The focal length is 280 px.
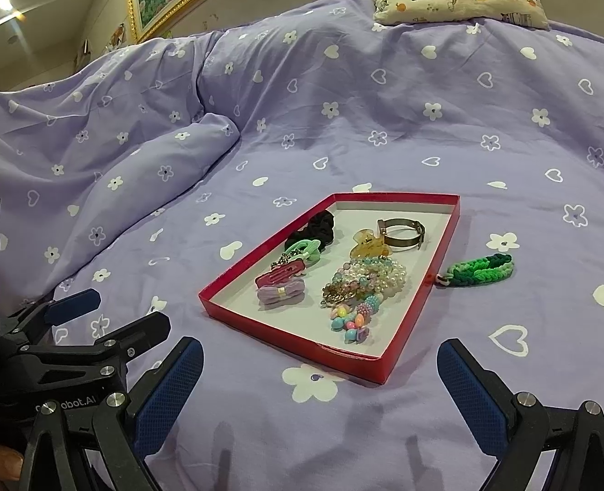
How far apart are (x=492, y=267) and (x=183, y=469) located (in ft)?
1.07

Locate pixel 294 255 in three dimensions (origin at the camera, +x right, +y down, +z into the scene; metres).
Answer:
(-0.009, 0.012, 0.337)

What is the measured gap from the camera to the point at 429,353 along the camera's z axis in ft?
0.60

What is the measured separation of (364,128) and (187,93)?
693mm

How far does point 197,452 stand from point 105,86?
1.00 m

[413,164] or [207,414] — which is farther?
[413,164]

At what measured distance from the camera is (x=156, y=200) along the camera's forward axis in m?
0.67

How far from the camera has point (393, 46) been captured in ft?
1.67

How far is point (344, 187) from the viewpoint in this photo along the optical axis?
0.53m

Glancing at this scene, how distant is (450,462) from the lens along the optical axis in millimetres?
104

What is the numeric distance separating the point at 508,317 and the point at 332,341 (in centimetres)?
15.6

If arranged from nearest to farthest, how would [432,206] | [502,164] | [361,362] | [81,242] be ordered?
[361,362]
[432,206]
[502,164]
[81,242]

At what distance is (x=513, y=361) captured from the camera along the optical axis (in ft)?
0.49

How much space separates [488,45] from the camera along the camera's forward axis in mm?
404

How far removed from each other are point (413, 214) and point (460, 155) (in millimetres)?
202

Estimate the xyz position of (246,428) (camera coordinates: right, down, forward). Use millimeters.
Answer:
(-38, 119, 153)

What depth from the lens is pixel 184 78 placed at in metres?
0.84

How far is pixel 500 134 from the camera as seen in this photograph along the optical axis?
1.438 feet

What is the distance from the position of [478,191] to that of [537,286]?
21.6cm

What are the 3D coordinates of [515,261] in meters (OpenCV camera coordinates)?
(0.230, 0.015, 0.239)

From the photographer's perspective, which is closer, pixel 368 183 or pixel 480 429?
pixel 480 429

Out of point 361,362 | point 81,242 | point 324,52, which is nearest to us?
point 361,362

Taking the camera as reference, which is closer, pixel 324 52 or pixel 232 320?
pixel 232 320
